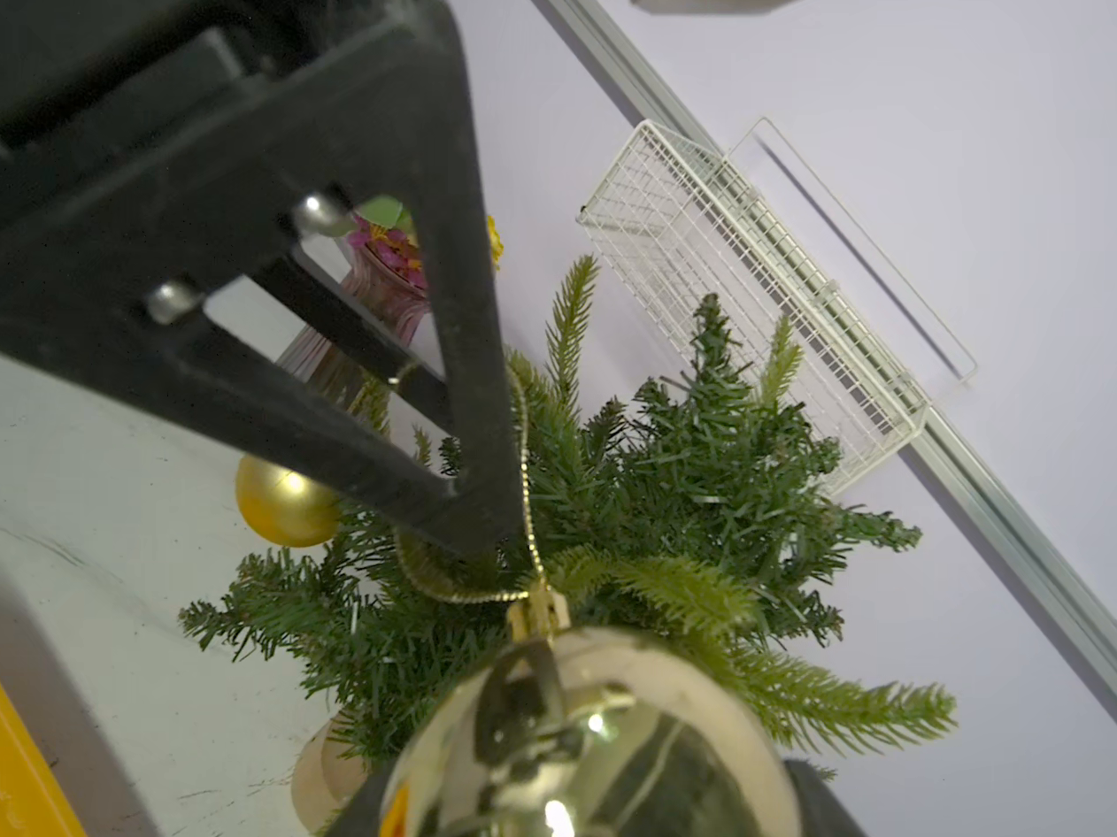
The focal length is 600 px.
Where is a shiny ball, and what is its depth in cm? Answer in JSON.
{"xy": [543, 774], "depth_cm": 6.6}
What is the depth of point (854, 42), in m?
0.468
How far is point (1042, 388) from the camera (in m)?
0.446
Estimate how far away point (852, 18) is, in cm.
46.6
